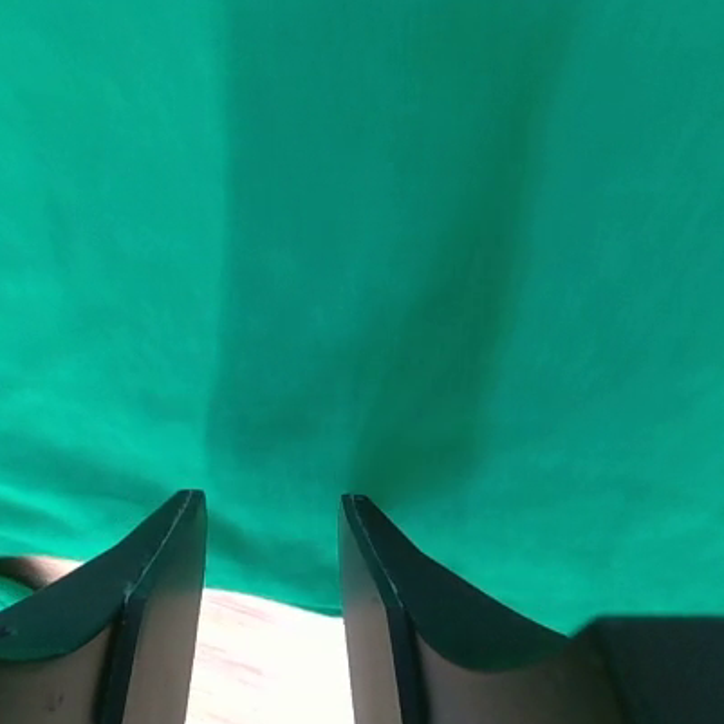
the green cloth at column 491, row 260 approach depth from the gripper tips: 0.010 meters.
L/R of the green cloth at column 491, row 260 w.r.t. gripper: Right.
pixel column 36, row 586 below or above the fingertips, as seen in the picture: Below.
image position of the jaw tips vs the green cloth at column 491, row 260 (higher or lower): Lower.
